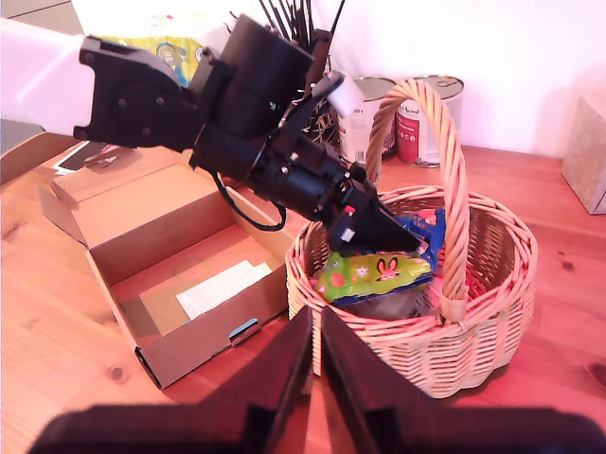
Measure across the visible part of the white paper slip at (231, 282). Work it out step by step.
Real span ≈ 11.5 cm
Opposite edges: (182, 308), (266, 264)
Span in the image = √((266 − 182)² + (308 − 264)²) = 95 px
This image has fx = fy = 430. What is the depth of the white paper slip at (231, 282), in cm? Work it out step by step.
Depth = focal length × real span / span in the image = 430 × 11.5 / 95 = 52.1 cm
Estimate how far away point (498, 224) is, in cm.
39.1
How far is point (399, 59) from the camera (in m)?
0.717
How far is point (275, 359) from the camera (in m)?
0.095
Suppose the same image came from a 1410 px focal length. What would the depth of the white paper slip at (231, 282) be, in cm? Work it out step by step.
Depth = focal length × real span / span in the image = 1410 × 11.5 / 95 = 170.7 cm
